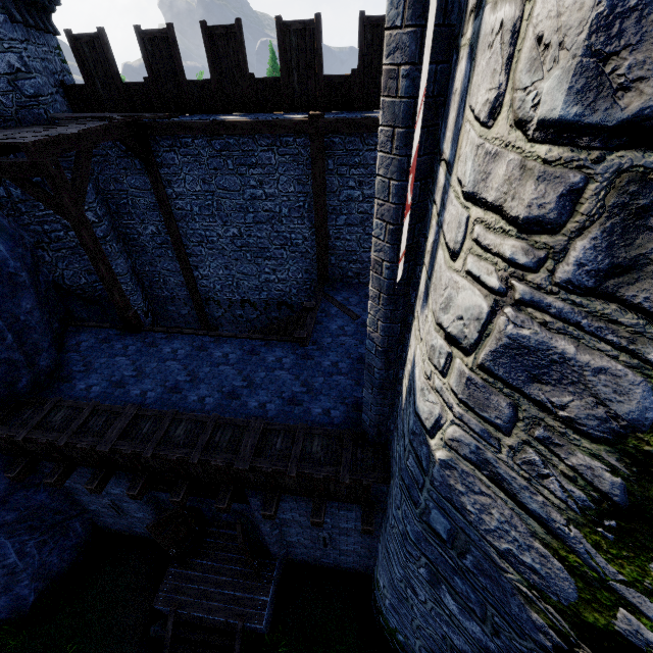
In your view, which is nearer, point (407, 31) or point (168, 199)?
point (407, 31)

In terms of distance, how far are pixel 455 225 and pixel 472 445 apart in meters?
1.80

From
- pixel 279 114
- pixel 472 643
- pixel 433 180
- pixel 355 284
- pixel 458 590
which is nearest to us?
pixel 433 180

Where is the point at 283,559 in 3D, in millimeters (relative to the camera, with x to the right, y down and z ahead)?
(-1280, 6884, 9641)

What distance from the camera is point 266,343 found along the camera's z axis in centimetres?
923

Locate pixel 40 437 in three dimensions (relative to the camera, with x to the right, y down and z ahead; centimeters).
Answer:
(-618, 239, 705)

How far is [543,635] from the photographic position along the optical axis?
303 centimetres

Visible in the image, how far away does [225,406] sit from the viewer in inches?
298

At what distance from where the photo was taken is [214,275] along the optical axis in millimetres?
12305

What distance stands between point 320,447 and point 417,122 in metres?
5.82

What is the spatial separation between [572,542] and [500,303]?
1.82m

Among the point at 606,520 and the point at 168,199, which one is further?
the point at 168,199

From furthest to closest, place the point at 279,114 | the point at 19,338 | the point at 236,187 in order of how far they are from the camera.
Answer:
1. the point at 236,187
2. the point at 279,114
3. the point at 19,338

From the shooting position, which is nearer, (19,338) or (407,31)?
(407,31)

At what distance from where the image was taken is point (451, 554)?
12.6 ft

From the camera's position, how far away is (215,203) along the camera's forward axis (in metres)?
10.5

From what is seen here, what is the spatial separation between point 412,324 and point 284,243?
7694 mm

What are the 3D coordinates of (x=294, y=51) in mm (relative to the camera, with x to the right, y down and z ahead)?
(-846, -7238, 8594)

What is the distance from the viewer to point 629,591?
6.91 feet

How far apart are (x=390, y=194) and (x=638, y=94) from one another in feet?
8.34

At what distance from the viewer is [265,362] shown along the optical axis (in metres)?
8.62

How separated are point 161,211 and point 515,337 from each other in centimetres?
1173

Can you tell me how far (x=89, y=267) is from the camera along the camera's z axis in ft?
35.2
